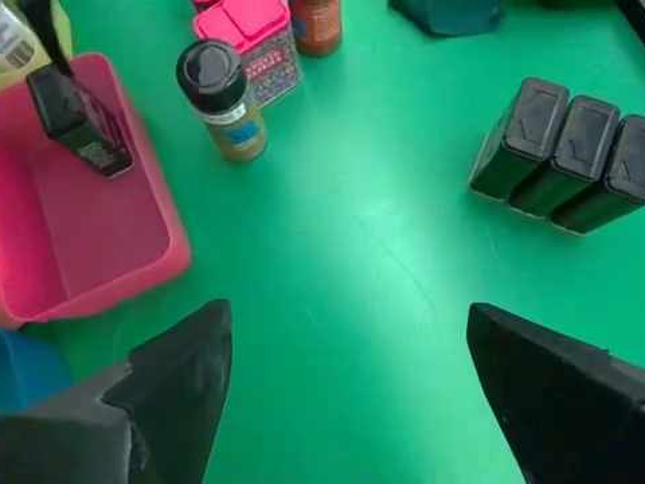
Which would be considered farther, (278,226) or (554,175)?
(278,226)

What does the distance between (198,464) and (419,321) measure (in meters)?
0.279

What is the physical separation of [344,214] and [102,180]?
21.6 cm

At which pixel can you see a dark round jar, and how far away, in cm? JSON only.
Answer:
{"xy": [218, 98], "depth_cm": 28.6}

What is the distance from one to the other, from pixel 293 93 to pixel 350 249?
0.506 feet

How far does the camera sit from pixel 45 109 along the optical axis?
0.307m

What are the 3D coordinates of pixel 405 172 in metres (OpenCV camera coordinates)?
(0.070, -0.059, 0.372)

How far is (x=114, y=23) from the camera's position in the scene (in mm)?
426

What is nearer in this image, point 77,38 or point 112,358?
point 112,358

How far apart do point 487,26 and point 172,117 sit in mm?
299

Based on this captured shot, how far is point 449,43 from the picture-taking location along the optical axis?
0.400 metres

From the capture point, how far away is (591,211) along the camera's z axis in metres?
0.309

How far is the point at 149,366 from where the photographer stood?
69mm

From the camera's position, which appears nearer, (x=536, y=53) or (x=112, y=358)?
(x=112, y=358)

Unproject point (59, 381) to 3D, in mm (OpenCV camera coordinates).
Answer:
(-205, 108, 330)

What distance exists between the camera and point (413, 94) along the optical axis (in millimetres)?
390

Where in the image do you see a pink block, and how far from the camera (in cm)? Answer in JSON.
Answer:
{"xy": [250, 39], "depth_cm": 31.7}

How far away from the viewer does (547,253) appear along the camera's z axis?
350 millimetres

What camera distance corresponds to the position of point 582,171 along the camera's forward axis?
0.914ft
